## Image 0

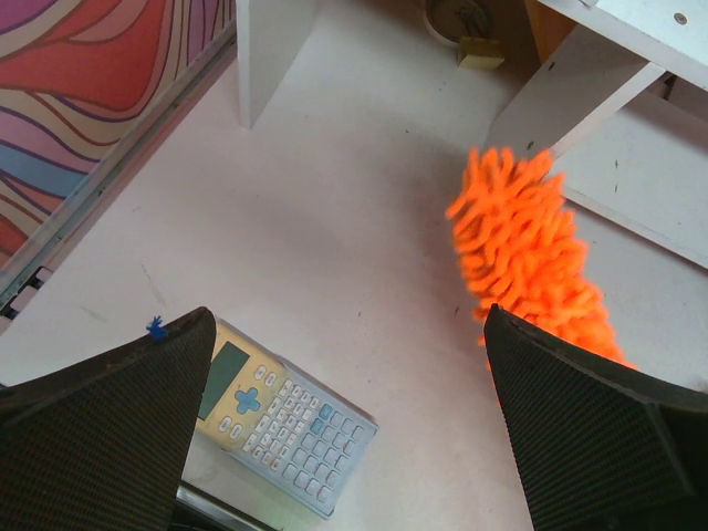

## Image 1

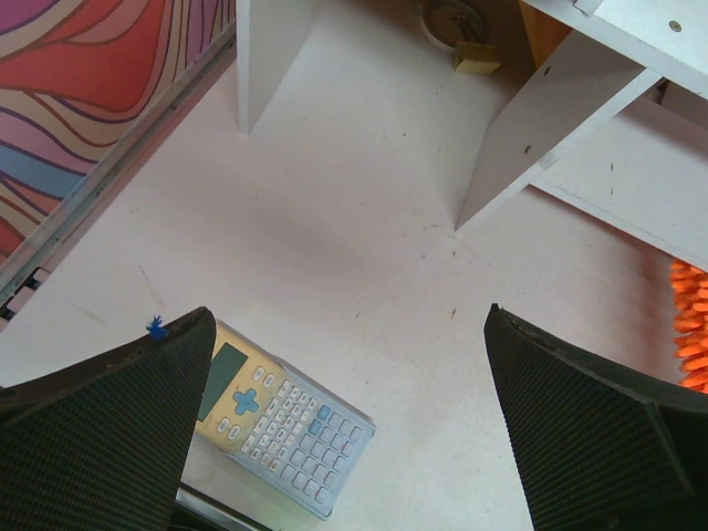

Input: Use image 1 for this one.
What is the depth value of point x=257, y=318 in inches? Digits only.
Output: 15.0
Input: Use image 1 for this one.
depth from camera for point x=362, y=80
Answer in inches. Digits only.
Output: 19.4
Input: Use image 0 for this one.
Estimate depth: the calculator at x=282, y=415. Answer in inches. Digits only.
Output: 13.6
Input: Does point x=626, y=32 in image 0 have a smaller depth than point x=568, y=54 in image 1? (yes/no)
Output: Yes.
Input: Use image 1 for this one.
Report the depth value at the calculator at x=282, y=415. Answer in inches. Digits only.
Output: 13.6
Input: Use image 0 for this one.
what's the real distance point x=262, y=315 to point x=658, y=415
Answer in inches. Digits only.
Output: 13.5
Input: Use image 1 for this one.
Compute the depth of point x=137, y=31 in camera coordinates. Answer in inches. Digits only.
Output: 15.6
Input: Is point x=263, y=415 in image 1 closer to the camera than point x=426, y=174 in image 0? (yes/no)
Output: Yes.
